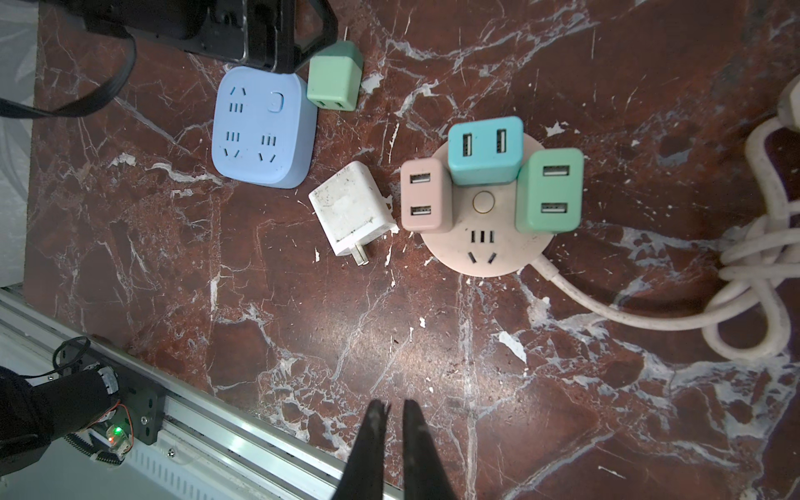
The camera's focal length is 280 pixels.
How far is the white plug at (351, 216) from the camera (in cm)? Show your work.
Real span ≈ 5.6 cm
Endpoints: (324, 230), (384, 200)
Span in pixels = √((384 − 324)² + (230 − 200)²) = 67 px
Distance = focal length × real span / span in pixels = 280 × 5.6 / 67 = 23.4 cm
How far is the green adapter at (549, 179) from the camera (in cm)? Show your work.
Real span ≈ 4.1 cm
Endpoints: (548, 231), (551, 149)
Span in pixels = √((551 − 548)² + (231 − 149)²) = 82 px
Distance = focal length × real span / span in pixels = 280 × 4.1 / 82 = 14.0 cm
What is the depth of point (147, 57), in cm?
34.3
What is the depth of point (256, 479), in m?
0.308
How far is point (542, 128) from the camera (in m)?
0.214
